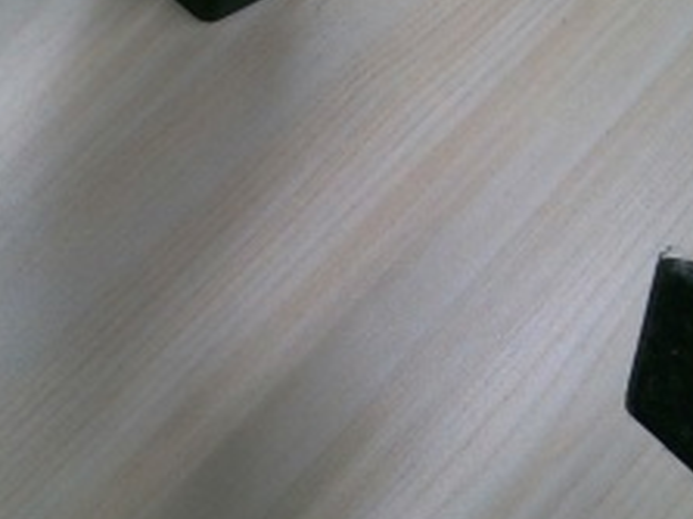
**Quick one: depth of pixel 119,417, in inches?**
5.4

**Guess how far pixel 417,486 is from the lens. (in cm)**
14.9

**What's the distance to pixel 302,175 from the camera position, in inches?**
6.3

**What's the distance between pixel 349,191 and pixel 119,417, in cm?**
7.3

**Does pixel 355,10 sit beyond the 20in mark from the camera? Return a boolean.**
false

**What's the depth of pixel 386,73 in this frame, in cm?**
17.0

